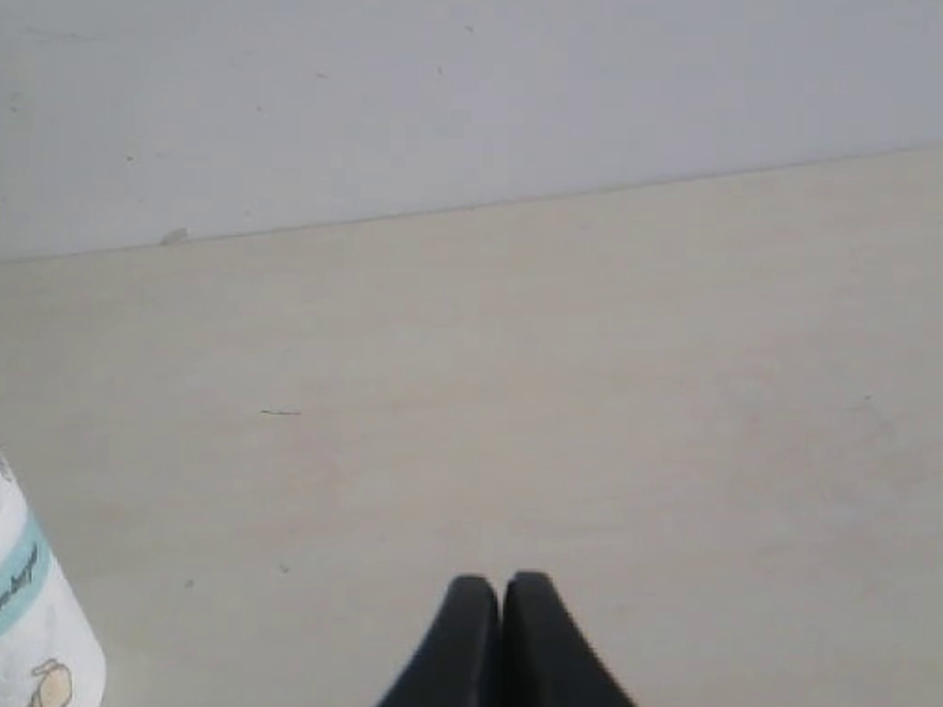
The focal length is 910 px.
How do I get my jaws over to the paper towel roll located at 10,652? Need all three directions.
A. 6.1in left, 4.2in up and 5.8in forward
B. 6.1in right, 4.2in down and 5.8in forward
C. 6.1in left, 4.2in down and 5.8in forward
D. 6.1in right, 4.2in up and 5.8in forward
C

